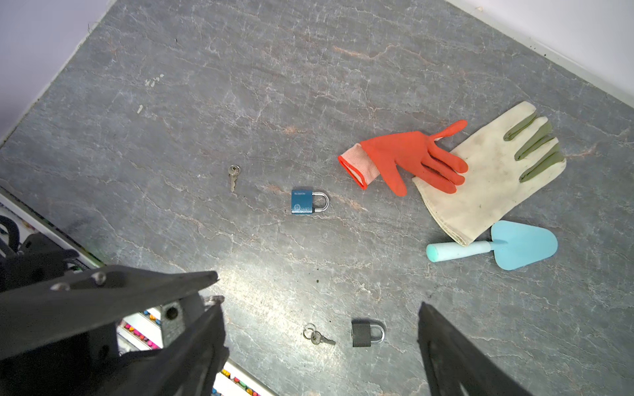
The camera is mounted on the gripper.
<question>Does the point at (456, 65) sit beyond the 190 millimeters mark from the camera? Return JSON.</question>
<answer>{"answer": true}</answer>
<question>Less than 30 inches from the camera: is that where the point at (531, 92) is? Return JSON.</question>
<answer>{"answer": true}</answer>
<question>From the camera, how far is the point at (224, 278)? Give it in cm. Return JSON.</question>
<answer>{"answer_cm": 36.0}</answer>
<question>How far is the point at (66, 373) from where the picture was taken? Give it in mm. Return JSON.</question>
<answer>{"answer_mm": 113}</answer>
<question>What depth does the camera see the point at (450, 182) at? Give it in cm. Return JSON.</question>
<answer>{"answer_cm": 34.5}</answer>
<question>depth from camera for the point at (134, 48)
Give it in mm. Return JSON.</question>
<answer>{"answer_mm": 412}</answer>
